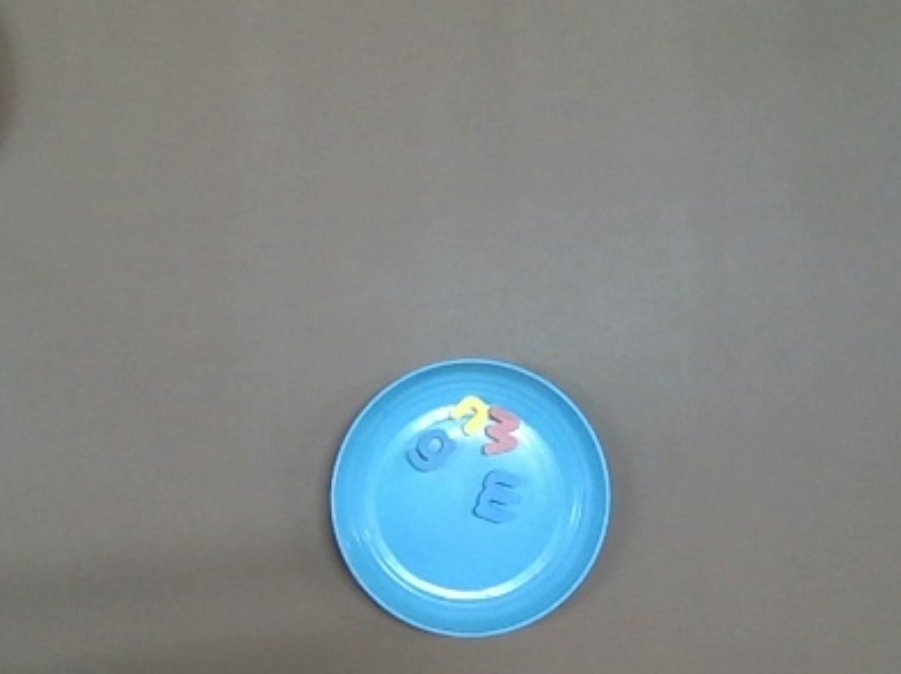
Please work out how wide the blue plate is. I'd estimate 196 mm.
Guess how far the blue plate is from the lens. 643 mm or so.
